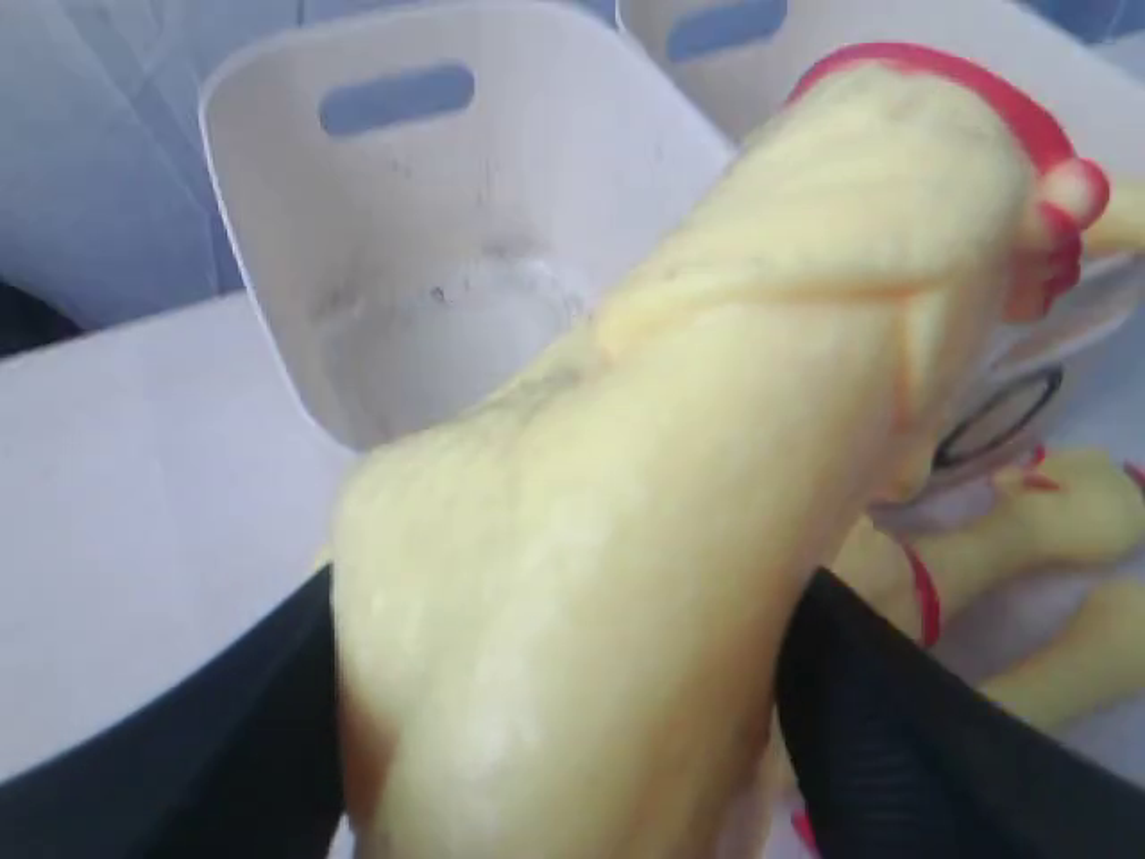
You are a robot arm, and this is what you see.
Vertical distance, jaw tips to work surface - 236 millimetres
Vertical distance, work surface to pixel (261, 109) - 130 millimetres
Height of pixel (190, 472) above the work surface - 0 millimetres
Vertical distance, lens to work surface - 348 millimetres
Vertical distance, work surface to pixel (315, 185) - 83 millimetres
